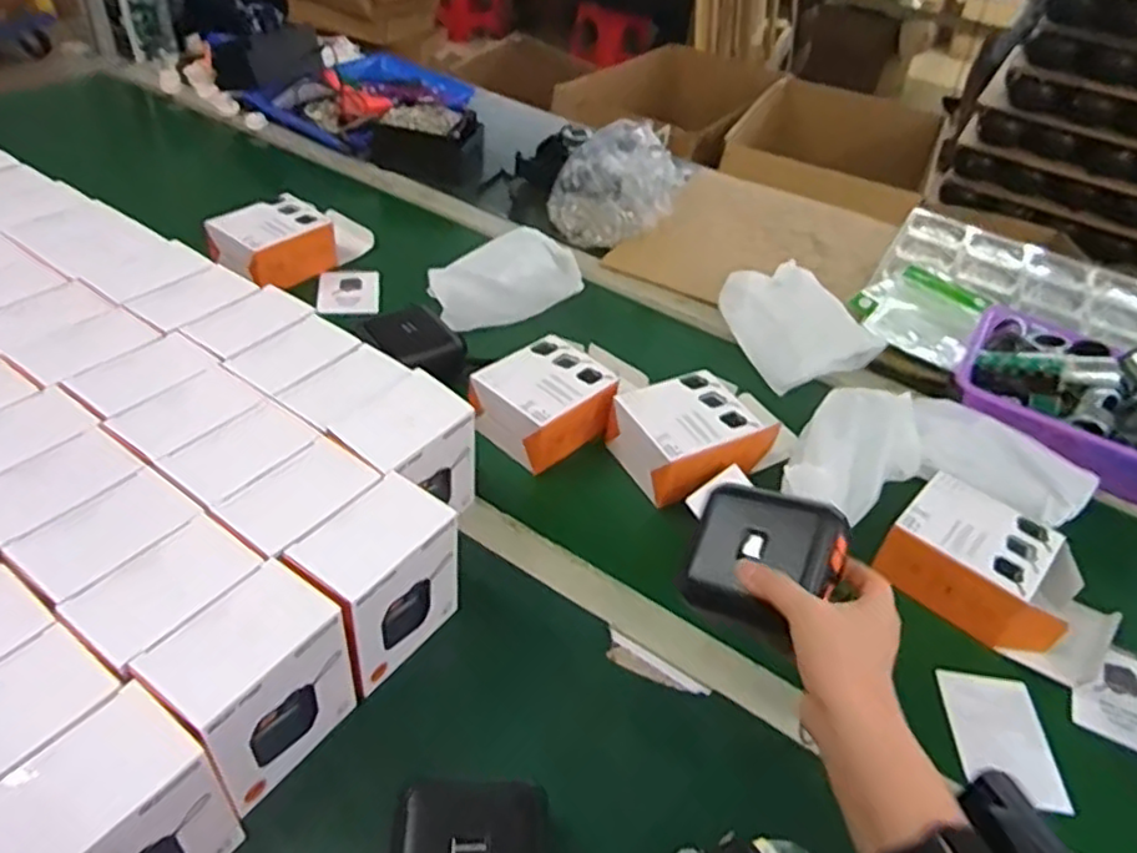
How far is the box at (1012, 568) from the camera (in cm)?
63.0
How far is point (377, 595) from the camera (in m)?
0.50
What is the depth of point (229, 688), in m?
0.43
